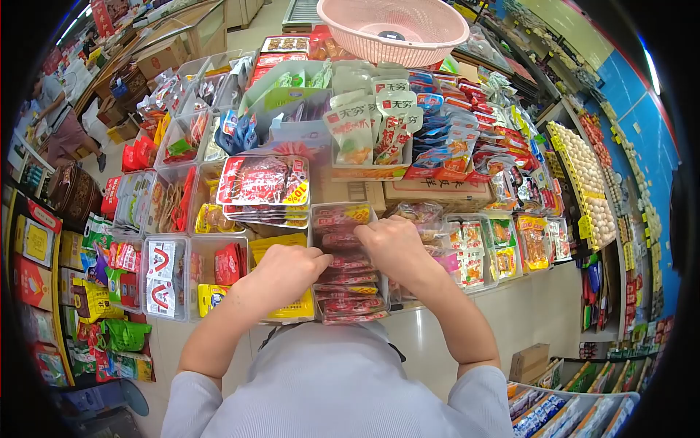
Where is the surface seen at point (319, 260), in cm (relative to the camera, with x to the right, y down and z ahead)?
(-3.6, 5.4, 30.5)

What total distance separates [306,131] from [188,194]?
340 millimetres

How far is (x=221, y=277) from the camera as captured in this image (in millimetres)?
471

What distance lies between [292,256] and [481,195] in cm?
44.1

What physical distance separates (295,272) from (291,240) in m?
0.18

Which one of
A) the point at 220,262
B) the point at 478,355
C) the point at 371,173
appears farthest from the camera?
the point at 220,262

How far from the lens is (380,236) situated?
0.29 m

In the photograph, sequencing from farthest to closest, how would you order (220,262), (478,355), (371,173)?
(220,262) > (371,173) > (478,355)

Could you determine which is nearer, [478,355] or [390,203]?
[478,355]

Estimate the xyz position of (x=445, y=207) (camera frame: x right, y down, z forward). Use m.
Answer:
(0.238, -0.034, 0.495)

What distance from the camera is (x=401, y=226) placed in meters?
0.30

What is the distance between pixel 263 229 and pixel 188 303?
25.3cm

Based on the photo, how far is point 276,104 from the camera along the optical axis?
0.35 meters

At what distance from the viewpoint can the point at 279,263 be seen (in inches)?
10.63

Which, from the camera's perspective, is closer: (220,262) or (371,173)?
(371,173)

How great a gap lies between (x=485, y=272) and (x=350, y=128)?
50.5 centimetres

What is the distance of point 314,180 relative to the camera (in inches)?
16.59

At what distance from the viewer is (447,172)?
421 mm

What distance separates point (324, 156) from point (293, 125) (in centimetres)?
11.3

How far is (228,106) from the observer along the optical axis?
543mm

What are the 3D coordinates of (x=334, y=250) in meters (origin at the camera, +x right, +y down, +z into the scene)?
(-0.021, 0.056, 0.437)

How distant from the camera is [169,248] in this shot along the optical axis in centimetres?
40.9
